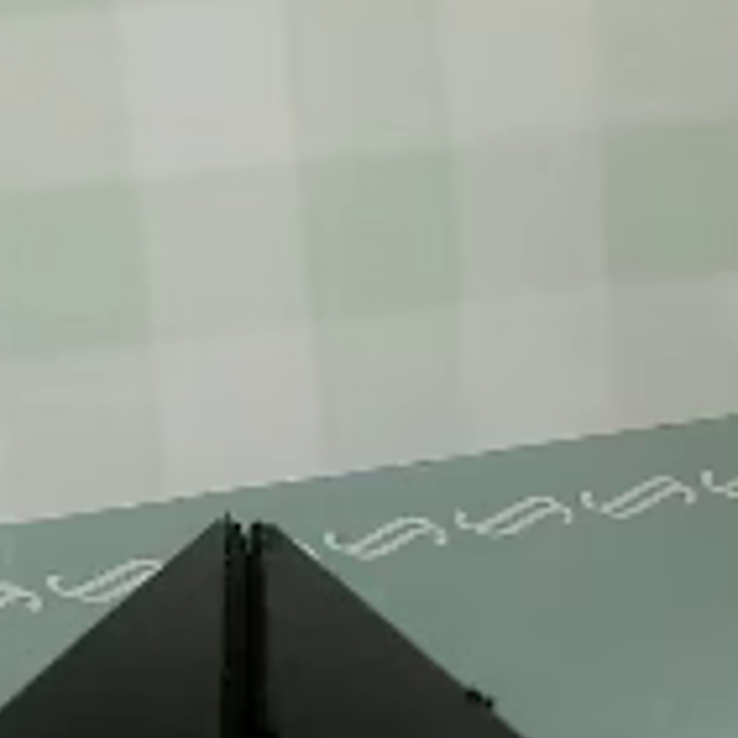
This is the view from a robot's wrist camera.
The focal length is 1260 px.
The camera sees point x=489, y=400 at a depth of 32.4 centimeters.
The straight-line distance between point x=437, y=180 and point x=54, y=348 is 10.1 centimeters.
Point x=536, y=2 is at a depth of 31.2 centimeters.
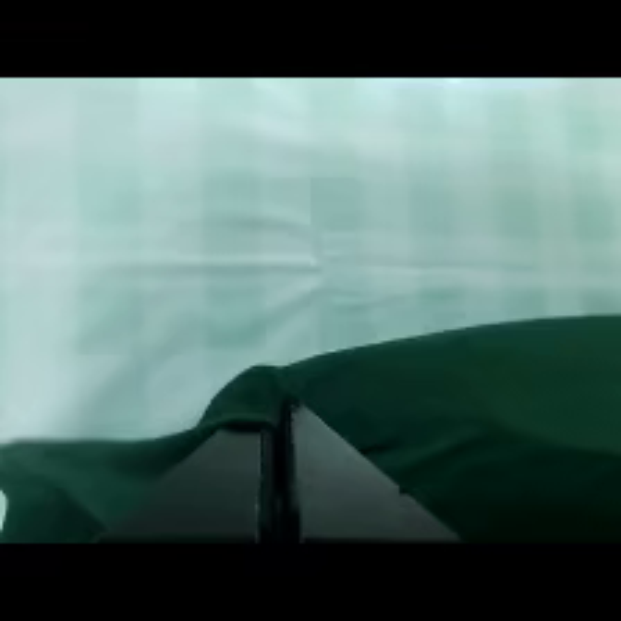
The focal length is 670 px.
The camera sees point x=90, y=245 at a depth of 40.2 centimeters.
The straight-line distance between point x=505, y=209 and point x=242, y=314 is 23.2 centimeters.
Point x=112, y=228 is at a depth of 40.8 centimeters.
